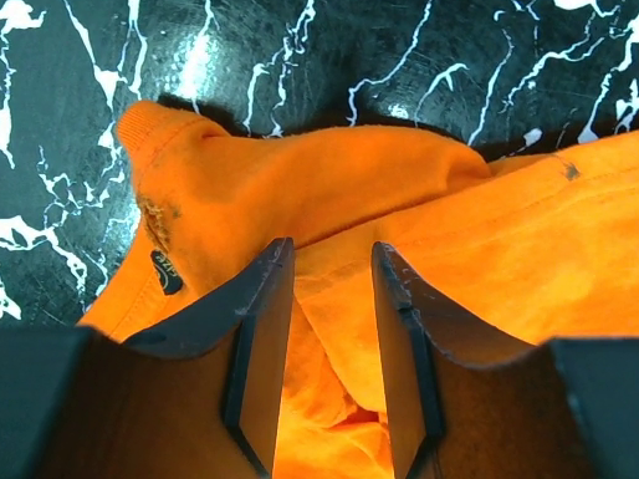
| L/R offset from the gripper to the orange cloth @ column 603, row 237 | right: 10 cm |
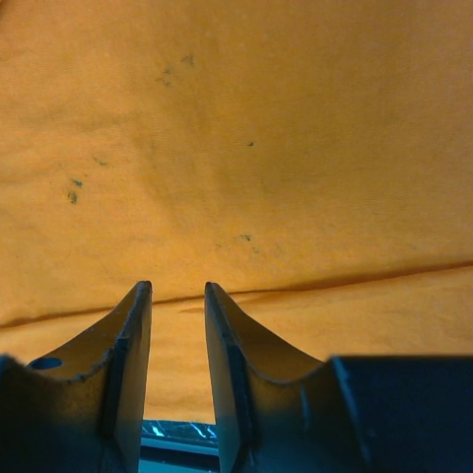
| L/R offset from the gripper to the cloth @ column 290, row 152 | right: 5 cm |
